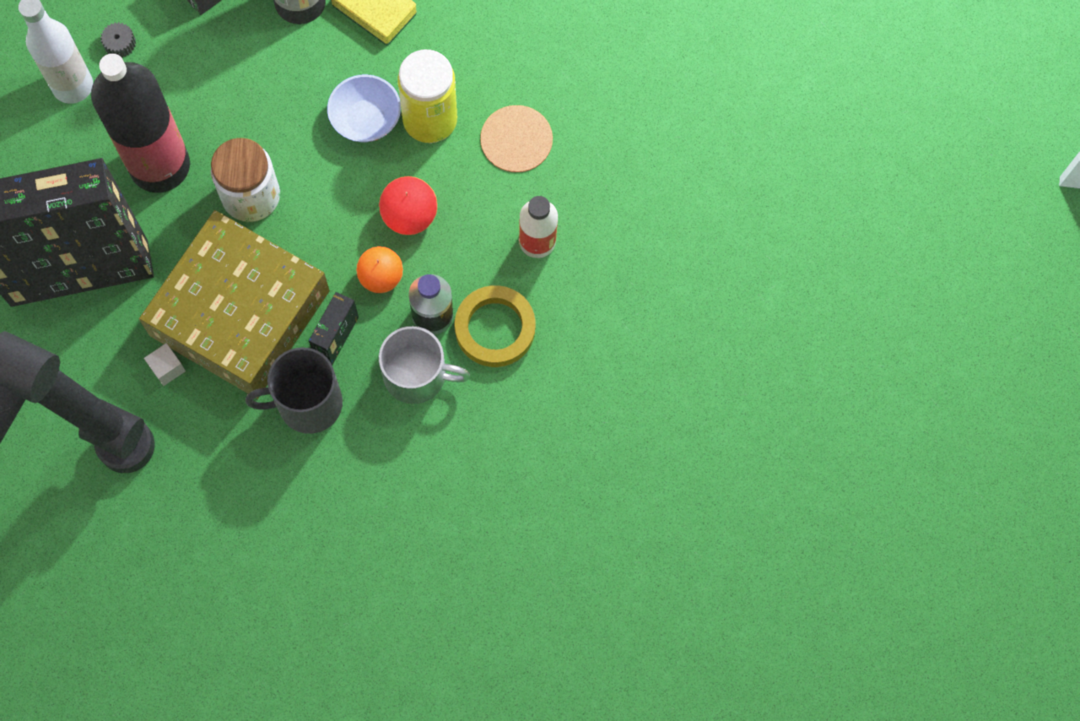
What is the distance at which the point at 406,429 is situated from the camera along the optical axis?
233.5 cm

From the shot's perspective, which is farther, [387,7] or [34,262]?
[387,7]

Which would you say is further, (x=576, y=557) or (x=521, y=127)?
(x=521, y=127)

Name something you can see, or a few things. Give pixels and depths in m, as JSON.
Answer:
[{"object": "box", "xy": [67, 234], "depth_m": 2.189}, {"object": "gear", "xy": [118, 40], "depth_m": 2.475}]

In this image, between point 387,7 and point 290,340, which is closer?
point 290,340

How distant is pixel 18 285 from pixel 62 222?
203 millimetres

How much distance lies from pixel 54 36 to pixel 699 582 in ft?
3.750

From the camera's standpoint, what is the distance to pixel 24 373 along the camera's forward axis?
1.828m

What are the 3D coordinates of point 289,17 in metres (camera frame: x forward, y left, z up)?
(2.496, 0.366, 0.502)

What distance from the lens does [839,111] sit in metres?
2.489

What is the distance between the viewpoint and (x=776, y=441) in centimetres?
234.0

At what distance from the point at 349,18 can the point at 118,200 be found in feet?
1.665

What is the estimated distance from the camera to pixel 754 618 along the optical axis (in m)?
2.269

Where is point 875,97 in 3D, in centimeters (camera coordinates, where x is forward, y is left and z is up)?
(249.7, -49.1, 38.5)

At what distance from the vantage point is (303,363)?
230.6 centimetres

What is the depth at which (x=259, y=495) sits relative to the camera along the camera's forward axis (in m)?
2.304

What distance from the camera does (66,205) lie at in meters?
2.115

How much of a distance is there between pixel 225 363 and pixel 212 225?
19.9cm
